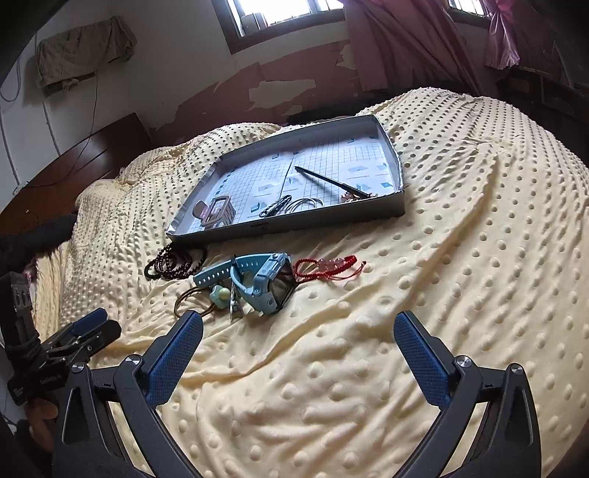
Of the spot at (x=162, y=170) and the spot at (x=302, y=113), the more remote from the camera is the spot at (x=302, y=113).
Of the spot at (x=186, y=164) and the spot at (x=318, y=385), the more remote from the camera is the spot at (x=186, y=164).
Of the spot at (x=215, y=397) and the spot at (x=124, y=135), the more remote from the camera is the spot at (x=124, y=135).
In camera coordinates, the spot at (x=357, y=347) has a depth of 135 mm.
